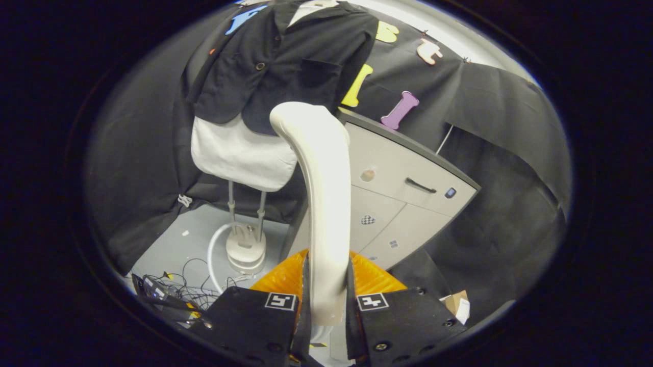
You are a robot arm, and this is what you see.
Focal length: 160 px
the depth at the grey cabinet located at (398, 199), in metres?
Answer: That's 0.417m.
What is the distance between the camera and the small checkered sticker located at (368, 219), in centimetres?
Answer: Maybe 45.8cm.
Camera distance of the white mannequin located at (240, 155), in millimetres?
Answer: It's about 357mm away.
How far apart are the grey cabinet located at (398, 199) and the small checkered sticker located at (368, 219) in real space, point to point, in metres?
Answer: 0.111m
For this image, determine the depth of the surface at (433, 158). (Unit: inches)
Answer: Maybe 13.5in.
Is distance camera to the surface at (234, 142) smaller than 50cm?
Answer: yes
